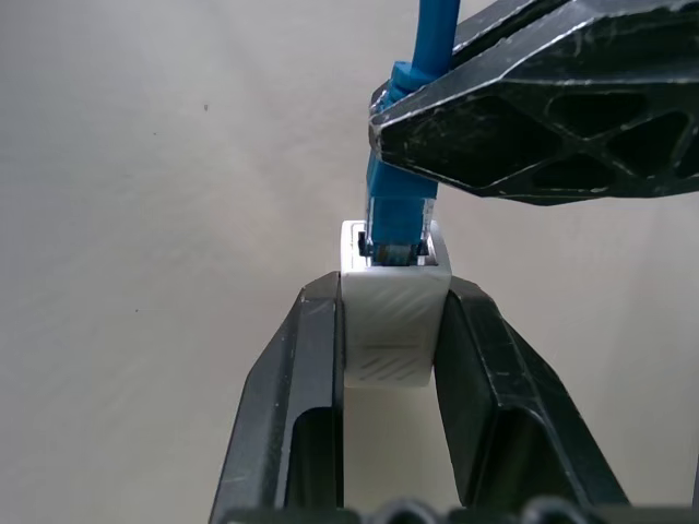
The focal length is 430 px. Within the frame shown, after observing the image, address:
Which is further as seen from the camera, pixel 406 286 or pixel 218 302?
pixel 218 302

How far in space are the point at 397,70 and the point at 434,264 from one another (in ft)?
0.119

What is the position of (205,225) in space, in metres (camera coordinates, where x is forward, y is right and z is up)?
(0.112, -0.037, 0.010)

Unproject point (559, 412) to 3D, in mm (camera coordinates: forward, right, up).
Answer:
(60, 30, -21)

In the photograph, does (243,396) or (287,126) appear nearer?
(243,396)

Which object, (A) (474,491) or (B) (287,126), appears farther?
(B) (287,126)

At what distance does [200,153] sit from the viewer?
0.118 meters

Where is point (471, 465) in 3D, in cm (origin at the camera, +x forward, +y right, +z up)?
(6.5, 1.9, -3.1)

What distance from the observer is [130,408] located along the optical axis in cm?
9.3

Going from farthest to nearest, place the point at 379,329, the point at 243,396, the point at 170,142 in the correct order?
the point at 170,142 → the point at 379,329 → the point at 243,396

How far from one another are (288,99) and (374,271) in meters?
0.078

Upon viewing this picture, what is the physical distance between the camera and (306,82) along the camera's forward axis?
0.140m

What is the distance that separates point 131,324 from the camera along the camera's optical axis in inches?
3.87

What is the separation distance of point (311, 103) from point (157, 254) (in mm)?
69

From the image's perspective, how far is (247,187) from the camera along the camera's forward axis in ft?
0.394

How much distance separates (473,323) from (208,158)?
85 millimetres

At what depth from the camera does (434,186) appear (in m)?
0.074

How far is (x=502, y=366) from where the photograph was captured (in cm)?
6.5

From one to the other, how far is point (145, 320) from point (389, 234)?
0.061 m

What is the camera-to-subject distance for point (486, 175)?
66 mm

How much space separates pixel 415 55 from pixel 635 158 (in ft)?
0.117

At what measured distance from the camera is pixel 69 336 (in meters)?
0.093

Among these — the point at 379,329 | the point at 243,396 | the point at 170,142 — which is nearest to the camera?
the point at 243,396
